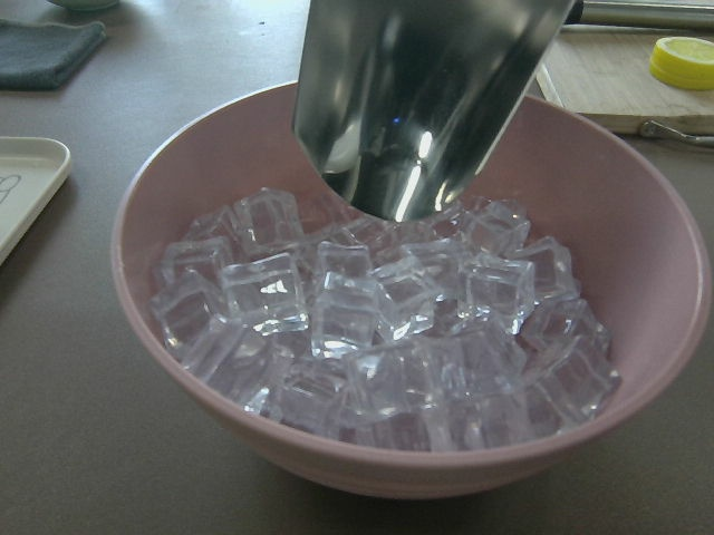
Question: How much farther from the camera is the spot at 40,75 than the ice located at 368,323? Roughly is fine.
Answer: 253 millimetres

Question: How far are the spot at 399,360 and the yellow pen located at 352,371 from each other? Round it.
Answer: Not in this picture

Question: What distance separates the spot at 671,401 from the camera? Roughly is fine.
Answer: 240 millimetres

